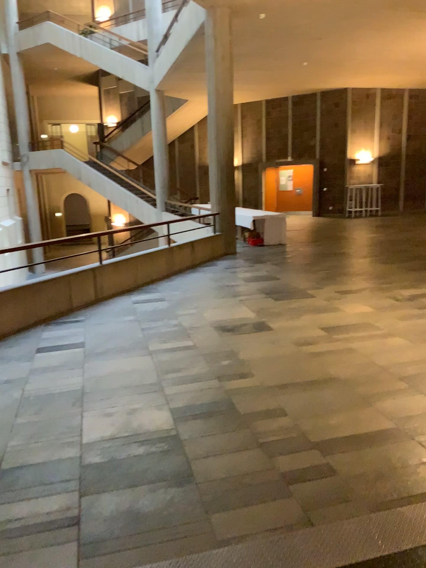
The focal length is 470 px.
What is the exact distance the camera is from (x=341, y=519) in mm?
2191

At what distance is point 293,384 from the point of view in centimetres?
363

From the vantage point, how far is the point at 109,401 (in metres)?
3.43

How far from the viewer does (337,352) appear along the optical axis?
4234 millimetres

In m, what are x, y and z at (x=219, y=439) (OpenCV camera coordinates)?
(0.05, 1.00, 2.91)

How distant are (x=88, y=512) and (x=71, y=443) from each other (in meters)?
0.67

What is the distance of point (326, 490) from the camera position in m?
2.41

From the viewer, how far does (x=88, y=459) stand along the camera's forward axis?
2734 mm

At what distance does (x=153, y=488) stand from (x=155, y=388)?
120 centimetres

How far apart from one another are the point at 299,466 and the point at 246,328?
7.94ft

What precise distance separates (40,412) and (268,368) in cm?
181

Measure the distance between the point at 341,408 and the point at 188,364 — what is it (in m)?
1.40

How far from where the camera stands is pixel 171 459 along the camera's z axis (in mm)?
2723

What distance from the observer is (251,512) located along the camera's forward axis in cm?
227

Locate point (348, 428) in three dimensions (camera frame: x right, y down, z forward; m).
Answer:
(0.86, 0.95, 2.98)

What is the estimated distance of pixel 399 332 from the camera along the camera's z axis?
4680 mm

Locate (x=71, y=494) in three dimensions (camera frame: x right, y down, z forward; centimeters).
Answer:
(-73, 112, 243)
